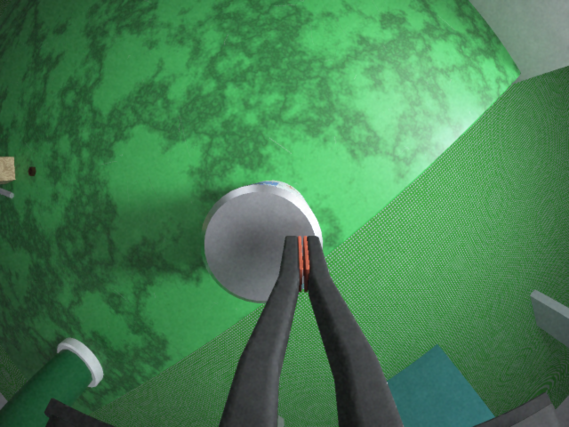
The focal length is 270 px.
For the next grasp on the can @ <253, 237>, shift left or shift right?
Hmm, left.
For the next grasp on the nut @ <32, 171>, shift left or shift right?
Hmm, left.
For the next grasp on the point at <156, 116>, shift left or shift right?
Hmm, left.
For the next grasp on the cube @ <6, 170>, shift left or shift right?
Hmm, left.
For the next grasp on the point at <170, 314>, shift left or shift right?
Hmm, left.
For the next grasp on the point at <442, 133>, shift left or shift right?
Hmm, right.
